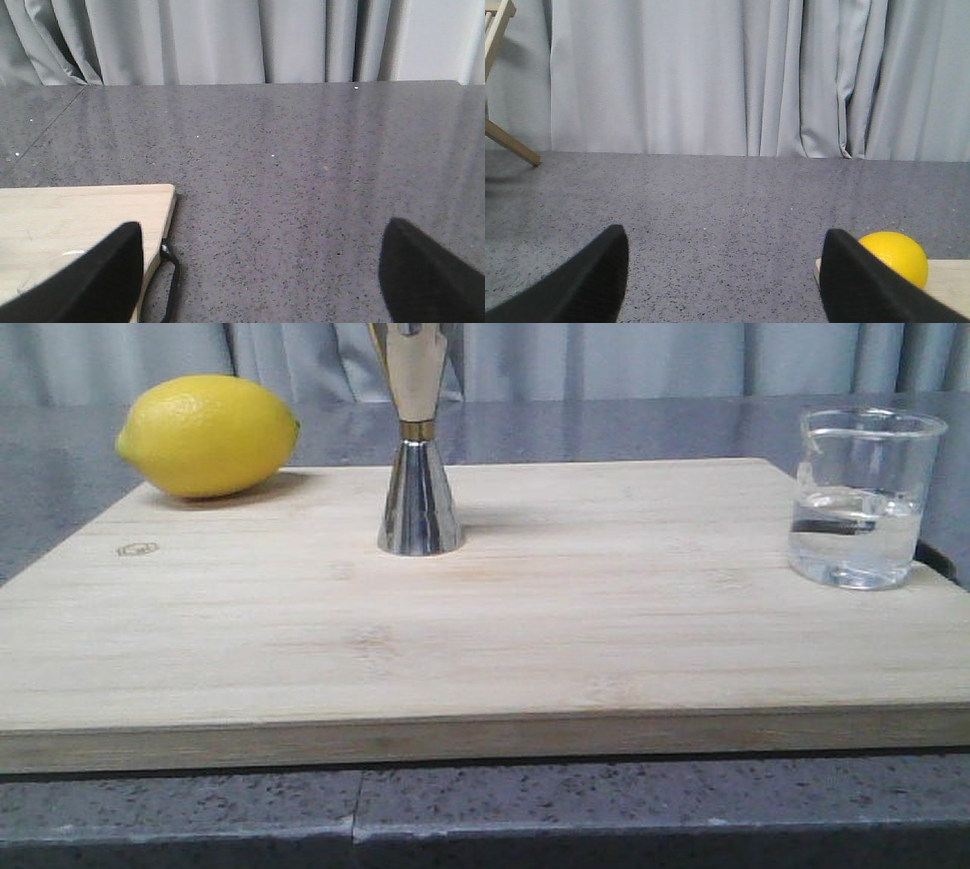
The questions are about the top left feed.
distance from fingertips to the black loop handle at (165, 291):
10.4 inches
